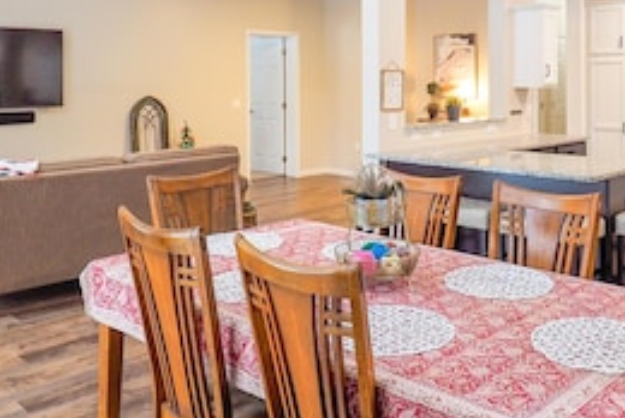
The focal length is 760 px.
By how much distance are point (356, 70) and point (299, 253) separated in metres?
7.70

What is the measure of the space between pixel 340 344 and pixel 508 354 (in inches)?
17.1

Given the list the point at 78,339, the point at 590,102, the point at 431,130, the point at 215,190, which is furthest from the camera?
the point at 590,102

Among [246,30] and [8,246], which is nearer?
[8,246]

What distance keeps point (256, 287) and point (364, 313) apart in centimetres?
30

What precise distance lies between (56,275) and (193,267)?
10.4 ft

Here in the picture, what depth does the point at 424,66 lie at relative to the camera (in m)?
9.72

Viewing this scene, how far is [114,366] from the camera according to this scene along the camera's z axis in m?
2.77

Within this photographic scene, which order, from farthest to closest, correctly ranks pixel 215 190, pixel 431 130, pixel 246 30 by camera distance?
1. pixel 246 30
2. pixel 431 130
3. pixel 215 190

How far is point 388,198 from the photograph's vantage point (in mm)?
2483

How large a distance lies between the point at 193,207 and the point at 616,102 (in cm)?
548

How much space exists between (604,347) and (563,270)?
2.78 feet

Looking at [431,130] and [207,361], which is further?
[431,130]

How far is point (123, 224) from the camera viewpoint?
2.25m

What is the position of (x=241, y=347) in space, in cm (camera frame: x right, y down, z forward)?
(-18, 36, 204)

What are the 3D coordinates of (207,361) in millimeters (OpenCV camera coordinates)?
(-289, 433, 2216)

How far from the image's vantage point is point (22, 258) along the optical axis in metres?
4.71

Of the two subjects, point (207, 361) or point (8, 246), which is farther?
point (8, 246)

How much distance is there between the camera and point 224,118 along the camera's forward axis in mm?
9487

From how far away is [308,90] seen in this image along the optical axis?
10.2 m

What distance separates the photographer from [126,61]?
862 cm

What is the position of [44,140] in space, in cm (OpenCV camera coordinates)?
(-274, -72, 817)

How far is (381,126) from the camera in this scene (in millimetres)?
5494
